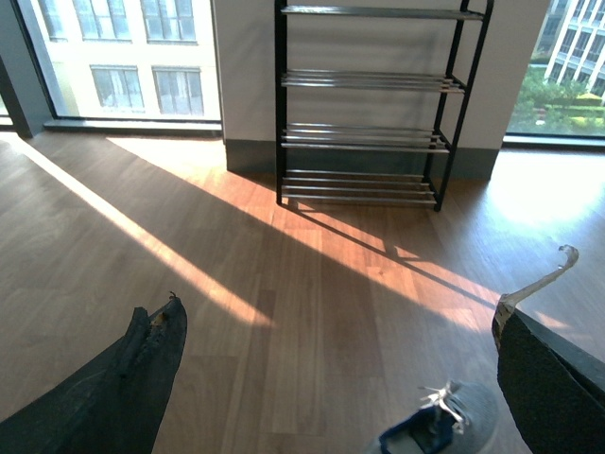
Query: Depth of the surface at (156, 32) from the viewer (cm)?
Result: 148.8 cm
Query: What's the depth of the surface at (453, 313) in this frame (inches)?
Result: 29.8 in
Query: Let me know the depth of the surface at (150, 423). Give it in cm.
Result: 8.3 cm
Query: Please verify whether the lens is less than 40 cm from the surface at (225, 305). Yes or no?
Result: no
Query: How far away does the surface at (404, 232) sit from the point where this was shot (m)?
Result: 0.986 m
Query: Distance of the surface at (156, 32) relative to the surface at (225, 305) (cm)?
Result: 125.9 cm
